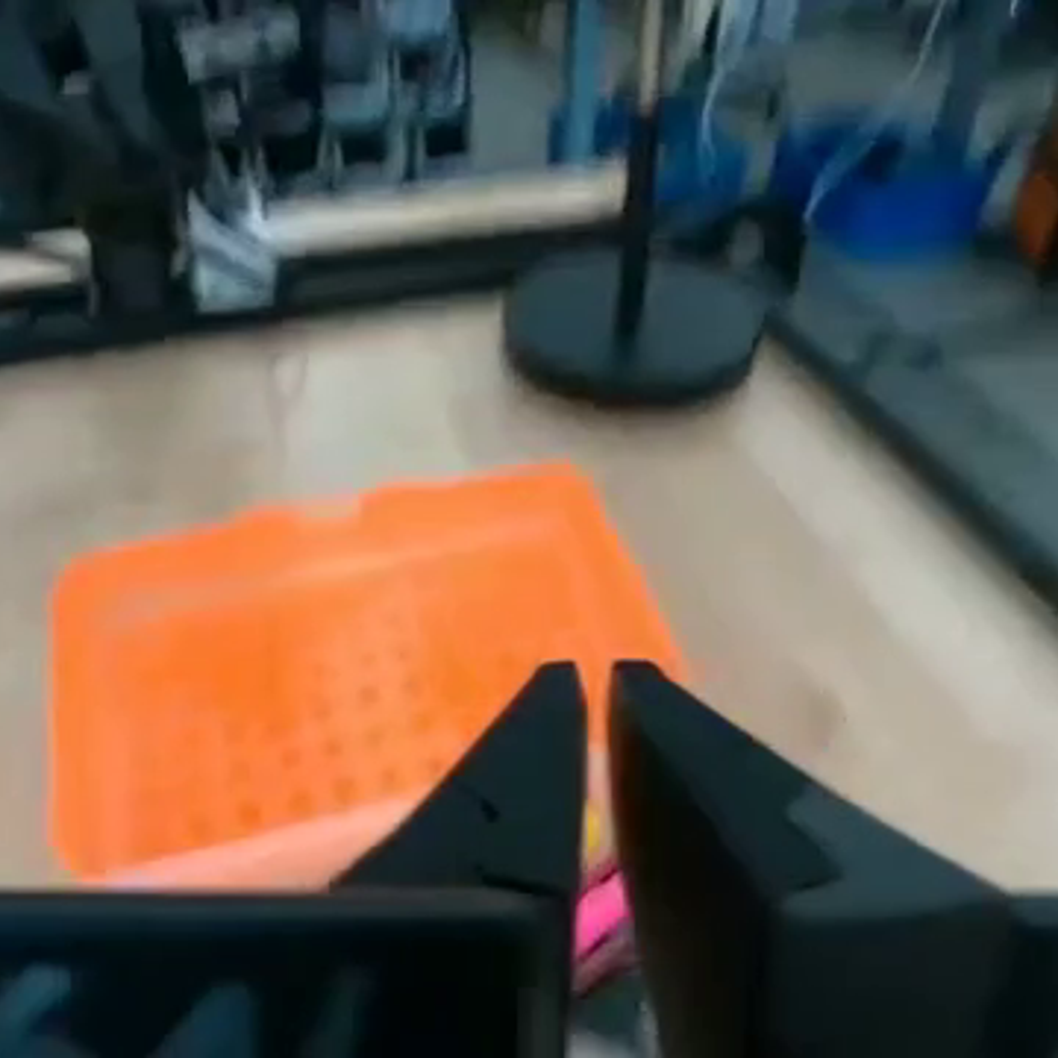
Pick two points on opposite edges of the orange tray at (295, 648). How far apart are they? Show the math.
Physical size ≈ 22.2 cm
Edge pixels: (50, 729), (638, 575)
Size in pixels = √((638 - 50)² + (729 - 575)²) = 608 px
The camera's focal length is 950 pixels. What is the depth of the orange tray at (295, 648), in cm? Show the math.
Distance = focal length × physical size / size in pixels = 950 × 22.2 / 608 = 34.7 cm
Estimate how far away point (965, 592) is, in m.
0.407
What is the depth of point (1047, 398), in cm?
190.9
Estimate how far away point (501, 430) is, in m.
0.511
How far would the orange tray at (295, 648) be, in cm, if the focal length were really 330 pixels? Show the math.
Distance = focal length × physical size / size in pixels = 330 × 22.2 / 608 = 12.0 cm
